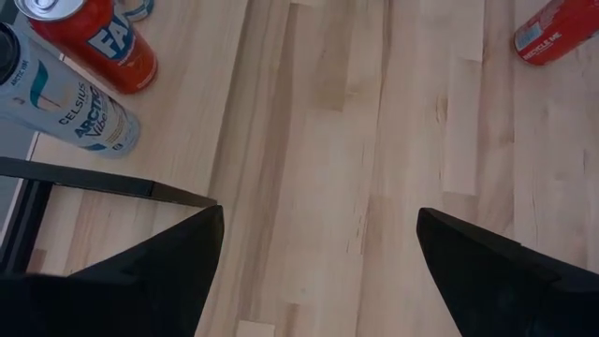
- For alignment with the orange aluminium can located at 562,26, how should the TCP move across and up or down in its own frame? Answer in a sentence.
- Shift 29.4 cm to the right and 9.5 cm up.
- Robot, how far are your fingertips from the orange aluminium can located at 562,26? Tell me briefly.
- roughly 42.5 cm
